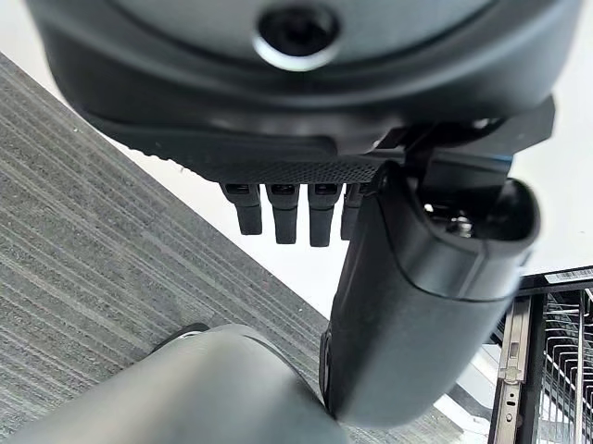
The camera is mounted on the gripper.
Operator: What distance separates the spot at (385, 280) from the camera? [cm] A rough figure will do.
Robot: 6cm
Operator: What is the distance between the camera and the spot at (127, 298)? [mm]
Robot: 511mm
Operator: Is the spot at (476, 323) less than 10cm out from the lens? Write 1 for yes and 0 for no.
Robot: 1
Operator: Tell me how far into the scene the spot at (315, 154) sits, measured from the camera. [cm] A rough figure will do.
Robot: 7cm
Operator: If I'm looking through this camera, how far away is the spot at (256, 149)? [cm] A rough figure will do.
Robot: 7cm
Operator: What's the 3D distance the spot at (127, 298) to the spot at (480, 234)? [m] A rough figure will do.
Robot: 0.59m
